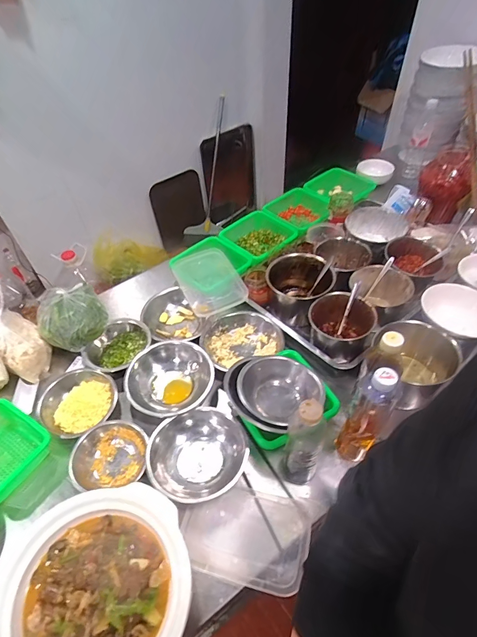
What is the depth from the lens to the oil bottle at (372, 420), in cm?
59.4
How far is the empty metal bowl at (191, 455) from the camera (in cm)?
66.4
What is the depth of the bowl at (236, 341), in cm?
84.3
